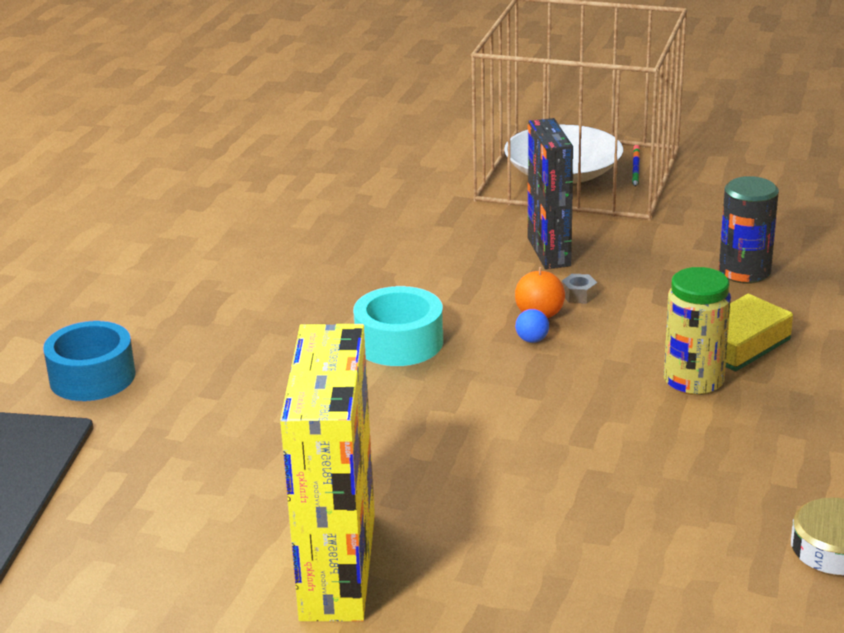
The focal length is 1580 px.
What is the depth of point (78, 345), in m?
1.860
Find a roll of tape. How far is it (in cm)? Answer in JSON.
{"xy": [400, 325], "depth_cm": 183.2}
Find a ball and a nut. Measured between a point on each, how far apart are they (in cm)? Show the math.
Ball: at (532, 325), depth ≈ 185.6 cm
Nut: at (579, 288), depth ≈ 194.9 cm
Difference across the image ≈ 8.0 cm
Depth difference = 194.9 − 185.6 = 9.3 cm
Total distance = √(difference across the image² + depth difference²) = √(8.0² + 9.3²) = 12.3 cm
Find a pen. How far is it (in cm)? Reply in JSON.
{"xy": [635, 166], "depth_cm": 227.8}
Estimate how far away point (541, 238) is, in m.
2.031
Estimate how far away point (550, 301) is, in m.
1.896
